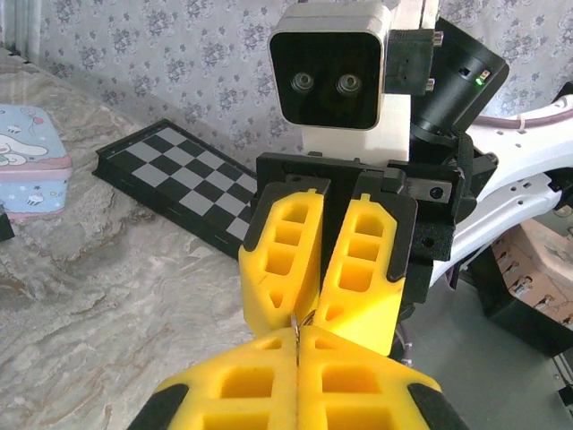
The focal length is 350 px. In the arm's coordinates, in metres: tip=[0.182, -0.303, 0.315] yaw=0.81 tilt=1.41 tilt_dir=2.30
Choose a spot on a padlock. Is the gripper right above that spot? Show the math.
Padlock: at (6, 227)
Spot straight below the gripper: below the picture
Error right in the picture ≈ -0.222 m
Error up in the picture ≈ 0.243 m
Picture right, in the arm's axes = (cos(yaw), sin(yaw)) = (cos(0.81), sin(0.81)) = (0.689, 0.724)
Picture up, in the arm's axes = (-sin(yaw), cos(yaw)) = (-0.724, 0.689)
Move = error right × picture right + error up × picture up = -0.222 × (0.689, 0.724) + 0.243 × (-0.724, 0.689) = (-0.329, 0.007) m
New position = tip + move = (0.182, -0.303) + (-0.329, 0.007) = (-0.147, -0.296) m
Length of the move = √((-0.329)² + 0.007²) = 0.329 m
Lined up (within 0.02 m)? 0.329 ≥ 0.02, so no
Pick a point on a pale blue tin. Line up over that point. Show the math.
Pale blue tin: at (31, 157)
Spot straight below the gripper: below the picture
Error right in the picture ≈ -0.230 m
Error up in the picture ≈ 0.301 m
Picture right, in the arm's axes = (cos(yaw), sin(yaw)) = (cos(0.81), sin(0.81)) = (0.689, 0.724)
Picture up, in the arm's axes = (-sin(yaw), cos(yaw)) = (-0.724, 0.689)
Move = error right × picture right + error up × picture up = -0.230 × (0.689, 0.724) + 0.301 × (-0.724, 0.689) = (-0.376, 0.041) m
New position = tip + move = (0.182, -0.303) + (-0.376, 0.041) = (-0.194, -0.262) m
Length of the move = √((-0.376)² + 0.041²) = 0.378 m
Already lined up (within 0.02 m)? 0.378 ≥ 0.02, so no
